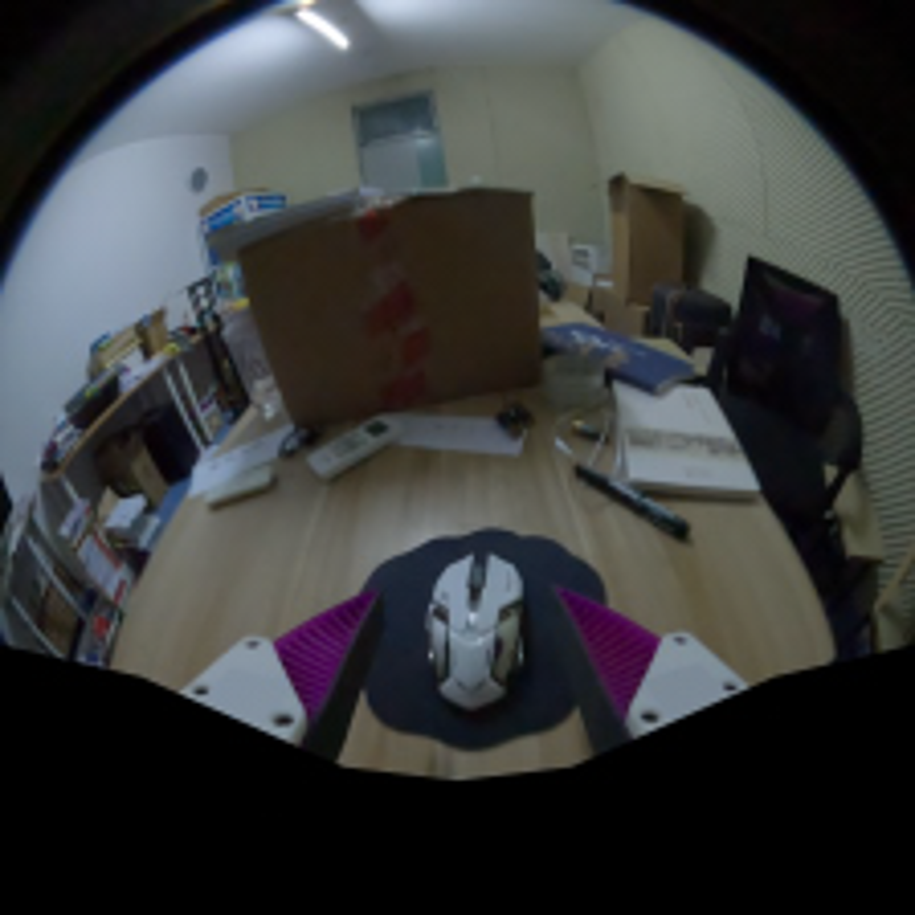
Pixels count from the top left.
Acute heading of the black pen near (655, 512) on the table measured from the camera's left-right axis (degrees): 50 degrees
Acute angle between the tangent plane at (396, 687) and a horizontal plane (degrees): 1 degree
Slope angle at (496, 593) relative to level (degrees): 19 degrees
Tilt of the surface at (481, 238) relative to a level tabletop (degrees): 89 degrees
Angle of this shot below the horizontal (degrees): 37 degrees
